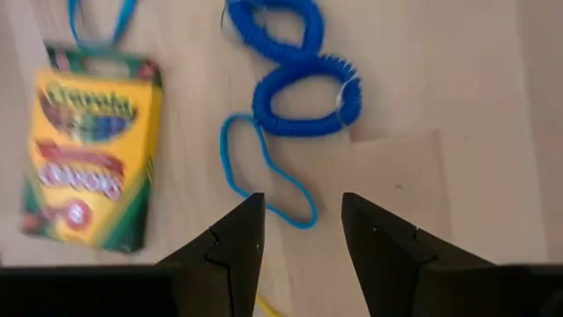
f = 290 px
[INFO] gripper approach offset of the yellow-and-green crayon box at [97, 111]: 6.3 centimeters
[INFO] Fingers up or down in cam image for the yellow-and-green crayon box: Up
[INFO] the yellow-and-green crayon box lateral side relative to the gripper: Left
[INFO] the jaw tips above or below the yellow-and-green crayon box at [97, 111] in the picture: Below
